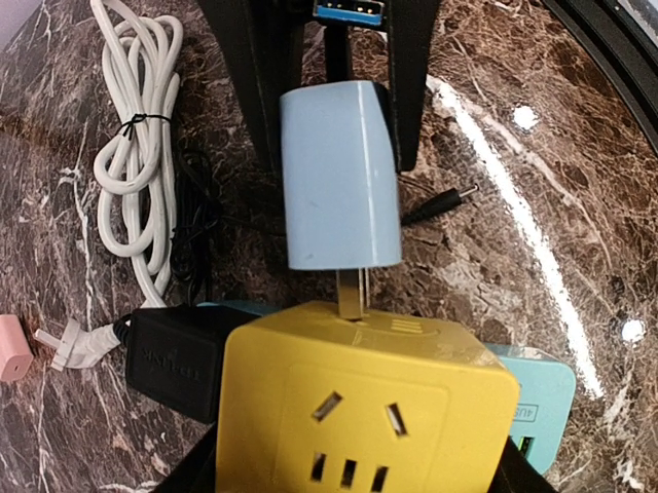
How far vertically does the light blue plug adapter at (547, 380) sit from the gripper's forward line, in the gripper's own frame in millimeters? Leave out the unit. Positive means down.

-4

how far in front of the tool tip is the light blue plug adapter at (547, 380), along the approach
Use millimeters. Leave out the unit.

11

What side-to-side motion aligns the claw with the light blue plug adapter at (547, 380) in millimeters? Leave out the unit. Use signs: + is right.

77

